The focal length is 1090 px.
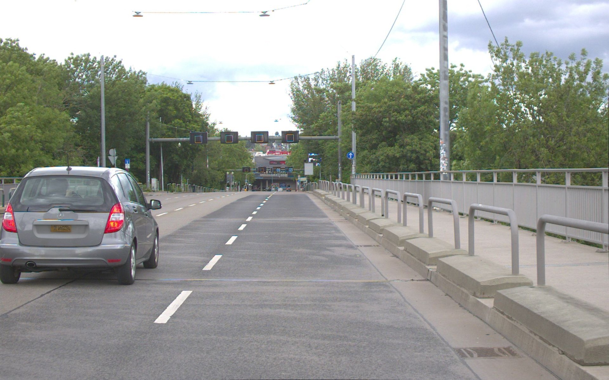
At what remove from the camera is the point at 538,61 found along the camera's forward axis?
35067mm

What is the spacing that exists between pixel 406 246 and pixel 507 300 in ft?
30.6

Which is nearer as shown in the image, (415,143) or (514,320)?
(514,320)

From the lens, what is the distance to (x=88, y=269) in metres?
13.1

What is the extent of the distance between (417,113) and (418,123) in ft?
6.69

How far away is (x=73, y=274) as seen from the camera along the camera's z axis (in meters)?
13.3

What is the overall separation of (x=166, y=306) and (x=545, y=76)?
2661 centimetres

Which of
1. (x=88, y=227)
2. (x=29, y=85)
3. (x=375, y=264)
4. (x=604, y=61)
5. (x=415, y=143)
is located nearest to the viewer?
(x=88, y=227)

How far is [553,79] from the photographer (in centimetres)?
3698

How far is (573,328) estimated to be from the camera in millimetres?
8228

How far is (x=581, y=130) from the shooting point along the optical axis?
39.0 m

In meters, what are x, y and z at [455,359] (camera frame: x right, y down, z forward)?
(1.24, 1.41, 8.84)

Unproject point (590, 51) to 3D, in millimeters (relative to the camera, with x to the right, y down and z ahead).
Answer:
(10214, -4764, 38527)

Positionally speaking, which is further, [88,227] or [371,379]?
[88,227]

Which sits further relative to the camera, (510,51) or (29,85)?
(29,85)

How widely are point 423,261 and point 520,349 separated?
765 cm

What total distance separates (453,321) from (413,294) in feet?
8.47

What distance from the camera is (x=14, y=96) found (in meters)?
64.4

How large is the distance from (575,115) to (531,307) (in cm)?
2924

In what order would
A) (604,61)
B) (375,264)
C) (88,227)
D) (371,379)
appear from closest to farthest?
(371,379) → (88,227) → (375,264) → (604,61)

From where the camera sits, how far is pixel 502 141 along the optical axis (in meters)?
37.9

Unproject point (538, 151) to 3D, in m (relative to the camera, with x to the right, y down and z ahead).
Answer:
(7.95, -1.16, 36.67)

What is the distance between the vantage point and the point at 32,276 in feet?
43.7
